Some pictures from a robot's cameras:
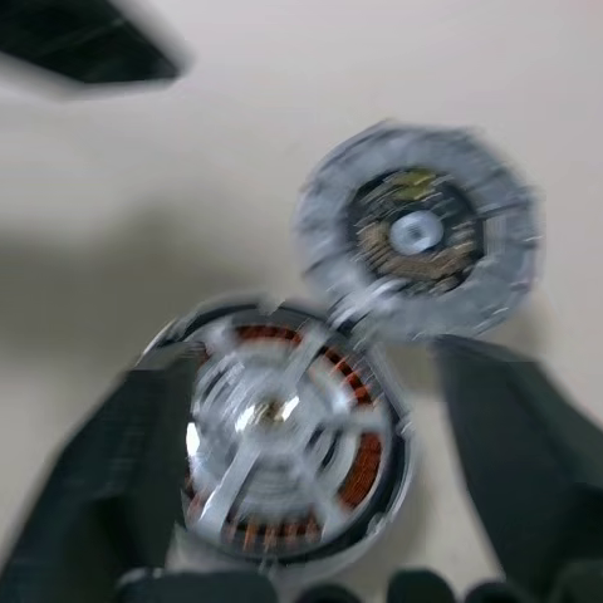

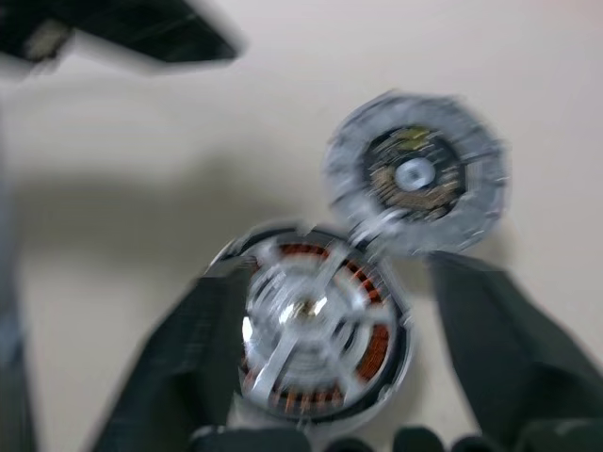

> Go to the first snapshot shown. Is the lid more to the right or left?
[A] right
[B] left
A
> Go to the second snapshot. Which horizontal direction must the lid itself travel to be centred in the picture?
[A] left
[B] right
A
